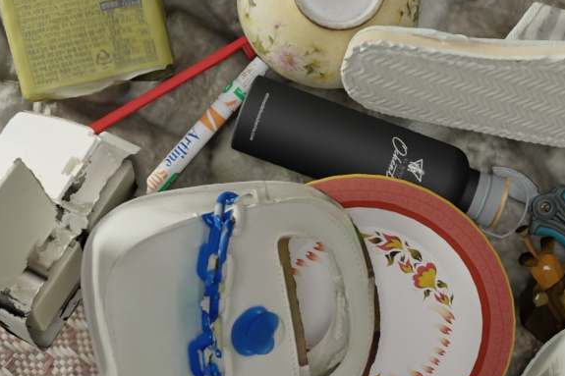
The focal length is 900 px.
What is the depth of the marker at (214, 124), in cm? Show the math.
Edge pixels: (263, 62), (147, 194)
Physical span across the view ≈ 13.9 cm
Span in the image = √((263 - 147)² + (194 - 62)²) = 176 px
Depth = focal length × physical span / span in the image = 900 × 13.9 / 176 = 71.1 cm
